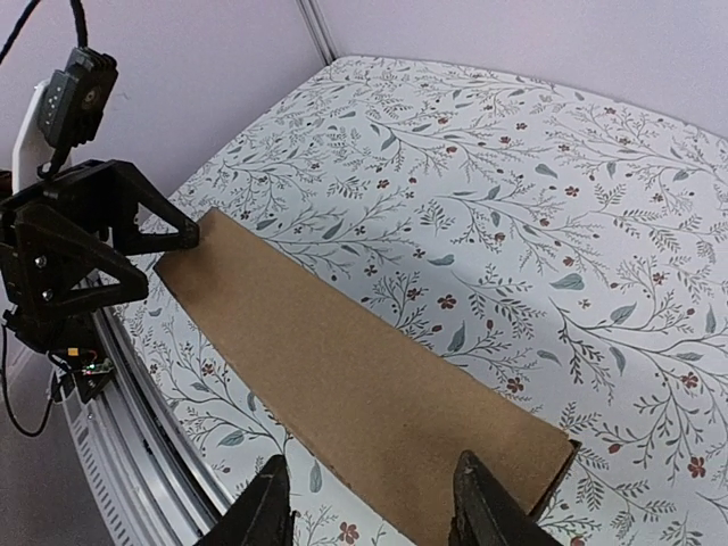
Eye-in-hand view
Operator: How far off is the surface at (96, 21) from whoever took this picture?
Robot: 45.1 cm.
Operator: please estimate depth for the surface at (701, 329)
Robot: 26.1 cm.
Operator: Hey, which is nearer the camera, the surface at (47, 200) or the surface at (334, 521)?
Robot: The surface at (47, 200).
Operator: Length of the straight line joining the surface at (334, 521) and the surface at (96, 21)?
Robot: 78.4 cm.
